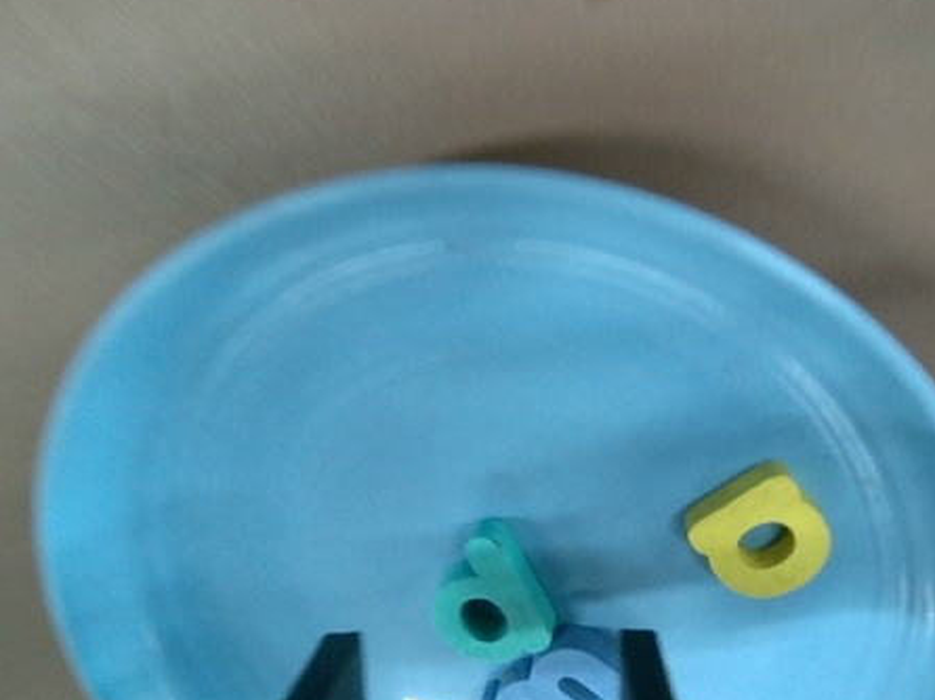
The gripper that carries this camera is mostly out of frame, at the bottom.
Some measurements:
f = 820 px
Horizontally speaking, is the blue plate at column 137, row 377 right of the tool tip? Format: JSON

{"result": false}

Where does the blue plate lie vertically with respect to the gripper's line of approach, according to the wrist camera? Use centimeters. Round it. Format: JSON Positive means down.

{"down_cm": -6}

